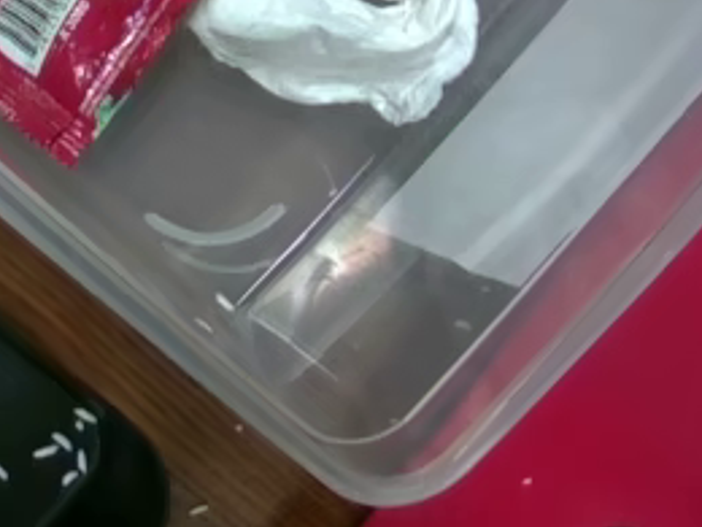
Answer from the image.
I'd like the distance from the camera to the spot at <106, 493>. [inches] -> ~9.4 in
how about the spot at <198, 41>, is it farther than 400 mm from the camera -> no
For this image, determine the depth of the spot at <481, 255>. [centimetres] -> ~19.1 cm
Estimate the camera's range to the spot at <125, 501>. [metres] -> ~0.243 m
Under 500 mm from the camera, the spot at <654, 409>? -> yes
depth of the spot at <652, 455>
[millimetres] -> ~318 mm
